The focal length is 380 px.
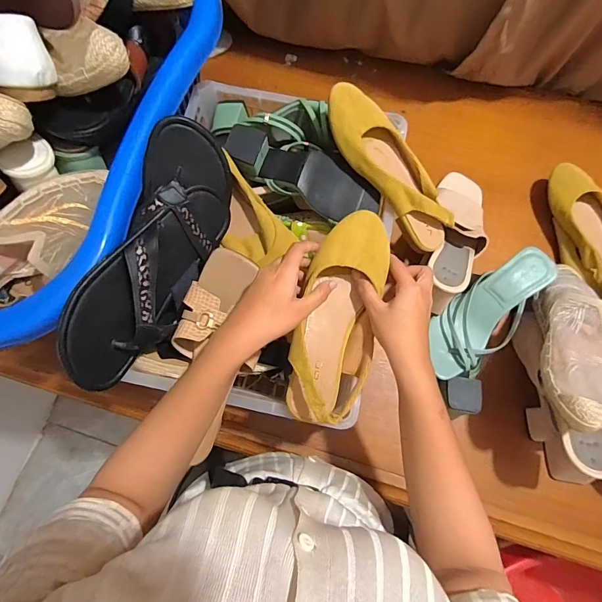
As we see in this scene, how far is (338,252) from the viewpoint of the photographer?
0.421 metres

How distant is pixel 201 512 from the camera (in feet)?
0.847

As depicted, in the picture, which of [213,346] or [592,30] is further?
[592,30]

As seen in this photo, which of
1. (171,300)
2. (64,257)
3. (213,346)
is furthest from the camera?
(171,300)

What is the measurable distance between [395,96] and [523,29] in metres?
0.223

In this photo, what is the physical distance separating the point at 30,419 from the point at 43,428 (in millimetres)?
80

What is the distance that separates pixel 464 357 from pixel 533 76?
55.3 cm

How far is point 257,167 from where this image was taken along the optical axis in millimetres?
545

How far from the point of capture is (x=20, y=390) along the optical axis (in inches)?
46.37

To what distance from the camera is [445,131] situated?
2.399 feet

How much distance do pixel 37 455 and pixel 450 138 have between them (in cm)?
157.4

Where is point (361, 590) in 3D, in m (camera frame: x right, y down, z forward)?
(0.036, 0.172, 0.227)

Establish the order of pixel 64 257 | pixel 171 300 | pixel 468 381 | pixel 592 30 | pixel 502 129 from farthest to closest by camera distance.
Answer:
pixel 502 129, pixel 592 30, pixel 468 381, pixel 171 300, pixel 64 257

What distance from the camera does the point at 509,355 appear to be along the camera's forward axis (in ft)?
1.912

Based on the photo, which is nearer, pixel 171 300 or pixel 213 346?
pixel 213 346

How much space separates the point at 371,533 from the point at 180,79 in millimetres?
533

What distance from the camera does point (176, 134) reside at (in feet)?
1.425

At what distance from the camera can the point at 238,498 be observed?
27.5cm

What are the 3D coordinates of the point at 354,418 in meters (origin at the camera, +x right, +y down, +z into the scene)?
(0.062, 0.136, 0.440)

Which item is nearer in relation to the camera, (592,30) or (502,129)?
(592,30)

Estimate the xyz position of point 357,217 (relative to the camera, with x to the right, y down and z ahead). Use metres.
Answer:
(0.063, -0.093, 0.427)

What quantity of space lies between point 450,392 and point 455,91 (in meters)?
0.592

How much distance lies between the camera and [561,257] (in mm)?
623
